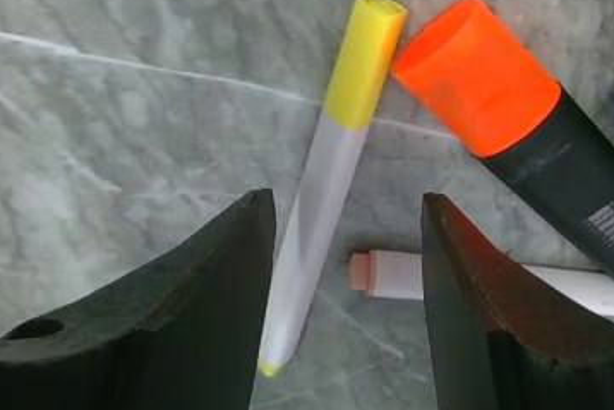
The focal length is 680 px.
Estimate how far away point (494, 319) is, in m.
0.08
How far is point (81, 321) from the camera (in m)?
0.08
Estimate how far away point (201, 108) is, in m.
0.17
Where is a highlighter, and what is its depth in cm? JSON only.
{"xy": [463, 66], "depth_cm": 14.9}
